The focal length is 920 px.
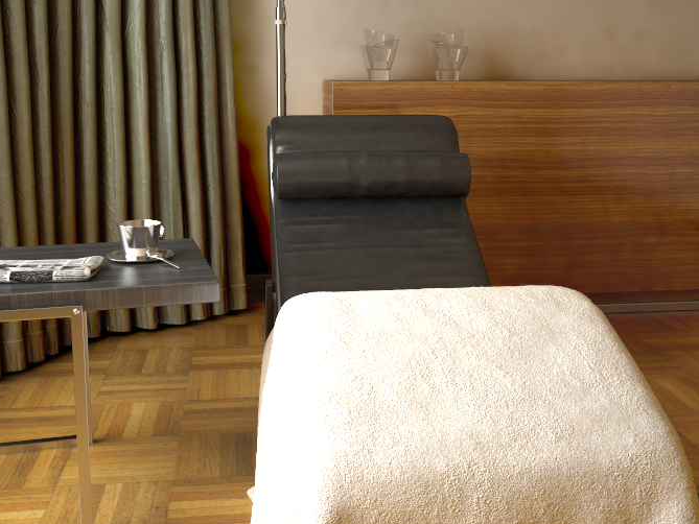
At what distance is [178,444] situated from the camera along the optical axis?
7.79 ft

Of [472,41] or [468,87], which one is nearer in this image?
[468,87]

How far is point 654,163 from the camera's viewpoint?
11.5 feet

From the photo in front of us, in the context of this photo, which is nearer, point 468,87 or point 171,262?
point 171,262

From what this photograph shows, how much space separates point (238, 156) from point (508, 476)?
2338 mm

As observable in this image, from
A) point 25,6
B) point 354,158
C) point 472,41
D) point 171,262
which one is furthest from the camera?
point 472,41

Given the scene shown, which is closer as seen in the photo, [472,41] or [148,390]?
[148,390]

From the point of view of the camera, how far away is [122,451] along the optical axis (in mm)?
2332

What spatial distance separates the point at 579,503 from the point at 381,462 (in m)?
0.30

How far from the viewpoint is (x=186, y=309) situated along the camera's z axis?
11.3 feet

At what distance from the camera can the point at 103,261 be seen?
2.06 metres

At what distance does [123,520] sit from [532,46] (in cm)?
262

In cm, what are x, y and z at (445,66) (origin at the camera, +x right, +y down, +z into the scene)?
(36, -74, 343)

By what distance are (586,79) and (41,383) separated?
2.46 metres

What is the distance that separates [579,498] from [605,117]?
7.61ft

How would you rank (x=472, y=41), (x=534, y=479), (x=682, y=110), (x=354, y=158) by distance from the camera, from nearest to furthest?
(x=534, y=479) → (x=354, y=158) → (x=682, y=110) → (x=472, y=41)

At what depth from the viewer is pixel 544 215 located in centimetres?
348

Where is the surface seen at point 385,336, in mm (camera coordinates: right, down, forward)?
(62, 130, 1618)

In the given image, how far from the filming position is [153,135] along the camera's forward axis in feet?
10.7

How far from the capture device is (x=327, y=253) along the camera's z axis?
251cm

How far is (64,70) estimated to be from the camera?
9.66 feet

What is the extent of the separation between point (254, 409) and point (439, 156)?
0.89 m

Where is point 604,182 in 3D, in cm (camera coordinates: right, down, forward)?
(97, -30, 348)
